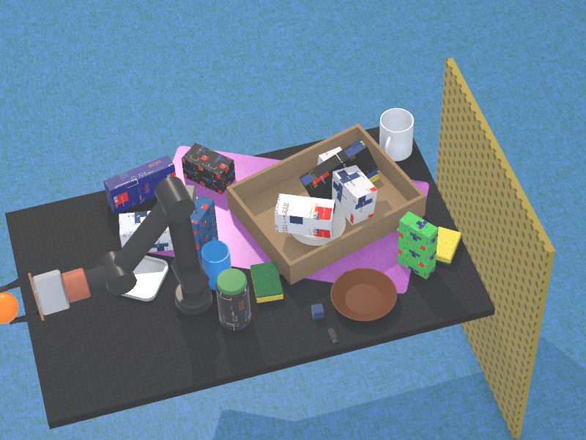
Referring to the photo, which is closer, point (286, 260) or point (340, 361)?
point (286, 260)

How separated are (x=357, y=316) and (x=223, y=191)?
525 millimetres

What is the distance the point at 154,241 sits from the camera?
307.8cm

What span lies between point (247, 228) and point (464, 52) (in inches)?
63.64

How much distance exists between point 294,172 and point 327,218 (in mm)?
275

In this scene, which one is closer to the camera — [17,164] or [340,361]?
[340,361]

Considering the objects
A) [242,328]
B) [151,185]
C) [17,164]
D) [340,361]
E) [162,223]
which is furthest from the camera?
[17,164]

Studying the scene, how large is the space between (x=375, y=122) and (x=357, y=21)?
1.637ft

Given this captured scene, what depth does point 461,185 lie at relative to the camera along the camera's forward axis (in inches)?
147.18

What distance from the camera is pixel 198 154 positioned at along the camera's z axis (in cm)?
356.4

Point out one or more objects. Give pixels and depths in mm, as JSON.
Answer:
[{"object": "sponge", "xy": [266, 281], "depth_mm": 3354}, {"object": "box", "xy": [417, 245], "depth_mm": 3306}]

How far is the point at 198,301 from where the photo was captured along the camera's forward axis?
3.312 meters

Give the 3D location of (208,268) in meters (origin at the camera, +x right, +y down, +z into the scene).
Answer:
(-0.202, 0.116, 3.317)

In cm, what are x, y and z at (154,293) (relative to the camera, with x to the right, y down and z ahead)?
(-33.5, 17.8, 335.9)

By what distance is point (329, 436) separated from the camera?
384.1cm

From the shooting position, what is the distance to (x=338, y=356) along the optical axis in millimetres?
4010

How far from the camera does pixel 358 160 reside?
3435 millimetres

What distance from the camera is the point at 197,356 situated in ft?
10.668
